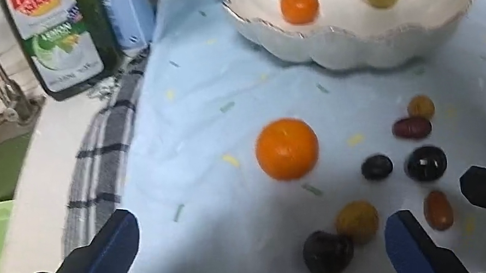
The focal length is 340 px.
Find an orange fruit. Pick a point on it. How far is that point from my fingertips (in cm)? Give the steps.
Where the fingertips would meet: pixel (260, 208), depth ≈ 13.1 cm
Orange fruit: pixel (287, 145), depth ≈ 22.3 cm
Ahead = object depth − fingertip depth = 22.3 − 13.1 = 9.2 cm
Right of the fingertips ≈ 1.8 cm
Down from the fingertips ≈ -1.8 cm
Distance = √(ahead² + right² + down²) = √(9.2² + 1.8² + (-1.8)²) = 9.5 cm
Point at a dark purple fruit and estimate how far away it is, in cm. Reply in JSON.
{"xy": [326, 254], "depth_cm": 17.3}
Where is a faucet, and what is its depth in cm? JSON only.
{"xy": [20, 108], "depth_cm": 37.3}
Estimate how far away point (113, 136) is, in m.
0.295
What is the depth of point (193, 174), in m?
0.250
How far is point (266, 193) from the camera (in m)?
0.229
